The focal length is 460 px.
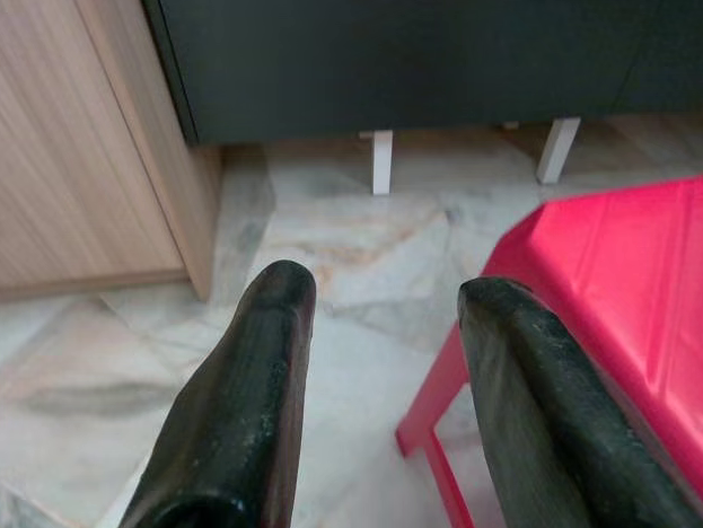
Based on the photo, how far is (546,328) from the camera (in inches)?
2.90

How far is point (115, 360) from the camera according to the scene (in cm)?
76.2

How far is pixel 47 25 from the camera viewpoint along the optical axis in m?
0.485

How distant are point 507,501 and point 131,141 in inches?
25.12

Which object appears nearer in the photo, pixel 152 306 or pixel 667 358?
pixel 667 358

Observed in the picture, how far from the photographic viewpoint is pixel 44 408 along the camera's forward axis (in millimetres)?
704

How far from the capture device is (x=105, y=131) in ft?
1.901

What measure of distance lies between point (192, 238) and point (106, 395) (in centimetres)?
28.2

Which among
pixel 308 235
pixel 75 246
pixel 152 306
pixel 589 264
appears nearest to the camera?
pixel 589 264

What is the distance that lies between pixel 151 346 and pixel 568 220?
693 mm

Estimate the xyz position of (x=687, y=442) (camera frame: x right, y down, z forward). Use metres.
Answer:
(0.159, 0.084, 0.214)

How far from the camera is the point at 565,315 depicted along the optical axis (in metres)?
0.284

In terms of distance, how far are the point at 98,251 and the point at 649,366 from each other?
742mm

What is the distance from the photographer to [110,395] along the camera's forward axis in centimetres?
71.9

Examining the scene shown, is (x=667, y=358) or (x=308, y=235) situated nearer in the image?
(x=667, y=358)

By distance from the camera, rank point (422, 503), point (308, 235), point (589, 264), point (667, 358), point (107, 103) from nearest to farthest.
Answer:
point (667, 358), point (589, 264), point (107, 103), point (422, 503), point (308, 235)

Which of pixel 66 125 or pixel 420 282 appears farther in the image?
pixel 420 282

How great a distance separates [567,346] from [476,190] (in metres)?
1.052

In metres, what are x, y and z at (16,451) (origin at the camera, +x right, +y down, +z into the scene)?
(-0.485, 0.272, 0.659)

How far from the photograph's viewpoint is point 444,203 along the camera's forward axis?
1041mm

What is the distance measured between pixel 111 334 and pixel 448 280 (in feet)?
2.031

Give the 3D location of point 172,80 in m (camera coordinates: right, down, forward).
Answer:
(-0.280, -0.285, 0.710)

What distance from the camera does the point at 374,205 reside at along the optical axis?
3.397 feet
